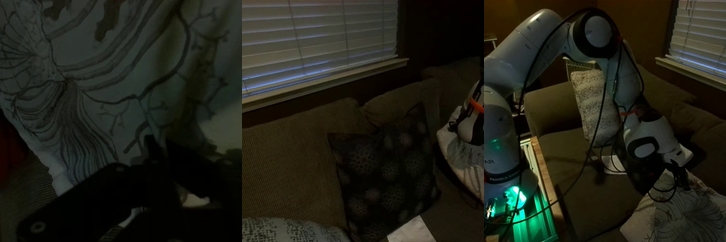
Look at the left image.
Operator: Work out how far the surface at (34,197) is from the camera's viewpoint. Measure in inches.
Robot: 22.2 in
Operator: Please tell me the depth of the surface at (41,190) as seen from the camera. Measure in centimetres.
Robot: 55.6 cm
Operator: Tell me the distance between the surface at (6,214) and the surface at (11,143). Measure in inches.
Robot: 7.7 in
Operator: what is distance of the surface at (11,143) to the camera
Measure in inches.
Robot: 24.2 in
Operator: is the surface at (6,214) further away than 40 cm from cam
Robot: yes
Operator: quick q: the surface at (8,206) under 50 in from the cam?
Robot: yes
